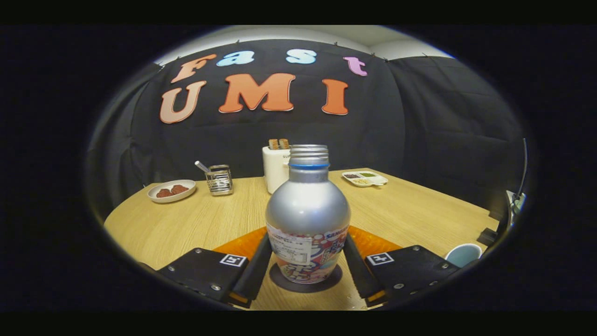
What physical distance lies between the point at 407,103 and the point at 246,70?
2.732 feet

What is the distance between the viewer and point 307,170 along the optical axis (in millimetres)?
102

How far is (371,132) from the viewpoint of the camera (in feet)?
2.18

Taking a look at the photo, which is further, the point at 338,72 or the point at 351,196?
the point at 338,72

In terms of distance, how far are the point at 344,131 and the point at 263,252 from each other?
2.123ft

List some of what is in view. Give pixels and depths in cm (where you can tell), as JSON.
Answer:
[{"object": "silver bottle", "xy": [308, 210], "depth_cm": 9.4}, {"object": "dark round coaster", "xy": [326, 283]}, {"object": "wire holder", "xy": [219, 179]}, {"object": "orange mat", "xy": [378, 243], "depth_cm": 9.8}, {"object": "wooden table", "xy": [186, 224], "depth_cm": 23.0}, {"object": "white toaster", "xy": [275, 170], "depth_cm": 38.7}]

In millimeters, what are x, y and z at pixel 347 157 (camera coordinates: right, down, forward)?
(212, -91, 678)

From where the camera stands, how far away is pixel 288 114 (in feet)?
1.87

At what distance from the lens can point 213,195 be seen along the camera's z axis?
0.39 metres

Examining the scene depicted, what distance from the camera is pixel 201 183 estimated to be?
1.663ft

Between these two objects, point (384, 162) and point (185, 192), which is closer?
point (185, 192)

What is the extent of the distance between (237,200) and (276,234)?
30.9 cm

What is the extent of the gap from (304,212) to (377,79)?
86.7 centimetres

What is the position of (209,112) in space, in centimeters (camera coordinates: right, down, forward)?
(-37.9, -29.0, 49.8)

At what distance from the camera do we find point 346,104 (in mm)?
599

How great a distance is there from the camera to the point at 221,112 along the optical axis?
0.51 metres

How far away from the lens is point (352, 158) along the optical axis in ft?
2.25

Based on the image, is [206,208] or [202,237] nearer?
[202,237]
